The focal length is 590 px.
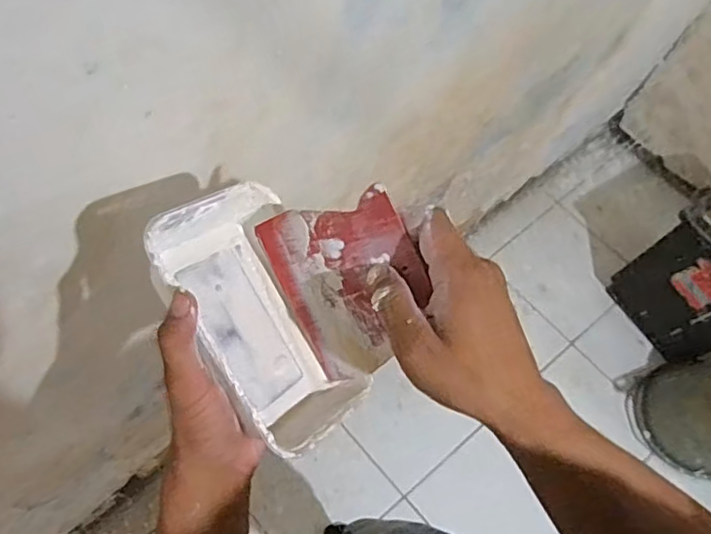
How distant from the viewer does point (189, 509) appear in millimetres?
332

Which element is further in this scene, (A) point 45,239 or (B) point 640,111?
(B) point 640,111

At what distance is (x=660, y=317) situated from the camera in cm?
150.2

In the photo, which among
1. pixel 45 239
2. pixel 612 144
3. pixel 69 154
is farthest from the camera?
pixel 612 144

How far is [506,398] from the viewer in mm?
339

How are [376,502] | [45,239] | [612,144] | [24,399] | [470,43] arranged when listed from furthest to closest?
1. [612,144]
2. [376,502]
3. [470,43]
4. [24,399]
5. [45,239]

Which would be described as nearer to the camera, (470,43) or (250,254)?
(250,254)

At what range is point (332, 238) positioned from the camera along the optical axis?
381 mm

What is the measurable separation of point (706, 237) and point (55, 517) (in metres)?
1.33

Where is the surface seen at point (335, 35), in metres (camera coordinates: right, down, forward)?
(-0.021, -0.191, 0.514)

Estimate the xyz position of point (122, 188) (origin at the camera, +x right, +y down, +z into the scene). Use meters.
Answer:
(-0.180, -0.060, 0.438)

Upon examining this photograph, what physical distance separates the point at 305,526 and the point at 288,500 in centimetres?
6.9

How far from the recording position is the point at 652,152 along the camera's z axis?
1.76m

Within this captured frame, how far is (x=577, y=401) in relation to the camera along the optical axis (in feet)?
4.81

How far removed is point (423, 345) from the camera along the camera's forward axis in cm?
33.4

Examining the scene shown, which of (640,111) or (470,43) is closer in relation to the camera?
(470,43)

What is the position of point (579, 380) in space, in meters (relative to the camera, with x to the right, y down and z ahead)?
(0.515, 0.273, 1.491)

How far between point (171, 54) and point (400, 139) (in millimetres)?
462

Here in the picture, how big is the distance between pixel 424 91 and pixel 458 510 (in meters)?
0.92

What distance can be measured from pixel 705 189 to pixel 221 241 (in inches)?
64.75

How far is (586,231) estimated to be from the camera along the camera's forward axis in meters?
1.67

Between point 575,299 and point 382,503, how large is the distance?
0.70 m

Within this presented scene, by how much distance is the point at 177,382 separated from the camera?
323mm
